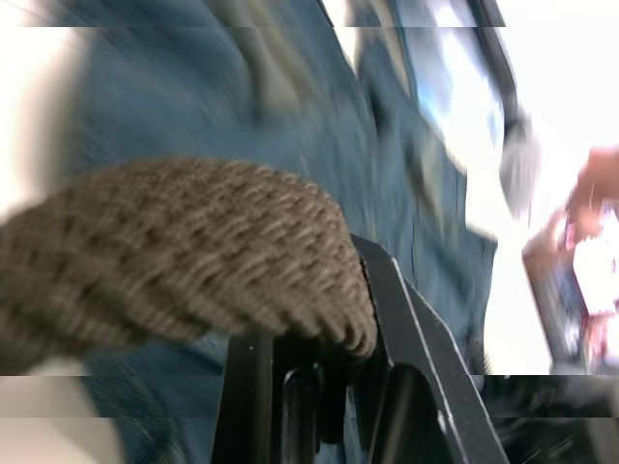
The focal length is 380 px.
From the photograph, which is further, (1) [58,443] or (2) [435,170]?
(2) [435,170]

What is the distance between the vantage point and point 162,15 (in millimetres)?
200

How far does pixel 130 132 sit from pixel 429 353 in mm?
160

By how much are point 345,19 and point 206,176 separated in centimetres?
39.2

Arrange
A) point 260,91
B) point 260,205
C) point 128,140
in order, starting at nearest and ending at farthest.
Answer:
point 260,205 < point 128,140 < point 260,91

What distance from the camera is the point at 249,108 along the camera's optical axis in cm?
23.3

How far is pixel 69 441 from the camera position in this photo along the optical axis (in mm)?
127

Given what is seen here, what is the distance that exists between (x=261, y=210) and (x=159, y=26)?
183 millimetres

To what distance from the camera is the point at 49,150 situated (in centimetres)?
14.5

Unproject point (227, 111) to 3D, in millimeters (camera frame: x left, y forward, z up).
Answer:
(46, 219, 70)

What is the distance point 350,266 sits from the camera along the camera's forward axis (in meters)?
0.07

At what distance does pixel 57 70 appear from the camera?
154 mm

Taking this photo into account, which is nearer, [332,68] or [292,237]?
[292,237]

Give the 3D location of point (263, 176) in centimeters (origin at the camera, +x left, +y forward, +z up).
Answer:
(0.7, 6.4, 0.9)

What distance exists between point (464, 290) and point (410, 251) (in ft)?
0.38

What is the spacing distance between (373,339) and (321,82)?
0.934 feet

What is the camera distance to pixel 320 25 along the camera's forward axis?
13.57 inches

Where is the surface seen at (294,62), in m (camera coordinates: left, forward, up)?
(0.010, 0.288, 0.130)

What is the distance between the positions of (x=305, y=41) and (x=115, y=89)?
0.19 metres

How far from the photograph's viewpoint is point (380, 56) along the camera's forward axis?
16.58 inches

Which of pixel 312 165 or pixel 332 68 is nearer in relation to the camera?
pixel 312 165

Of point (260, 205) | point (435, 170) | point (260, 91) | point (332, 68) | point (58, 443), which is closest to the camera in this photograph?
point (260, 205)

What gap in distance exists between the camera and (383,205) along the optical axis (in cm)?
32.9
